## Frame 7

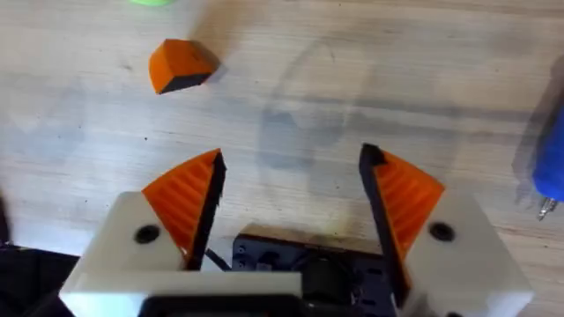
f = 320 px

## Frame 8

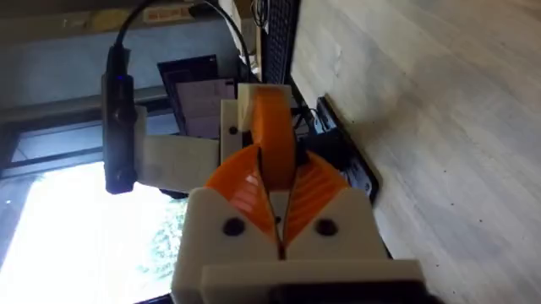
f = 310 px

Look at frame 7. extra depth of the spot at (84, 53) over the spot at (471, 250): 0.201 meters.
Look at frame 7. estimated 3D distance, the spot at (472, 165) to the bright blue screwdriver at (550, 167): 0.059 meters.
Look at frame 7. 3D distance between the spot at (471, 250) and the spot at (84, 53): 0.384 meters.
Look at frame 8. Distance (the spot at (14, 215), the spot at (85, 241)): 0.805 meters.
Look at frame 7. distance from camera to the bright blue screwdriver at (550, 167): 0.276 meters.
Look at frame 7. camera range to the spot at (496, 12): 0.284 meters.
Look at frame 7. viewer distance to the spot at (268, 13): 0.308 meters.
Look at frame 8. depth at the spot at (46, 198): 3.376 meters.
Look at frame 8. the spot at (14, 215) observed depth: 3.206 meters.
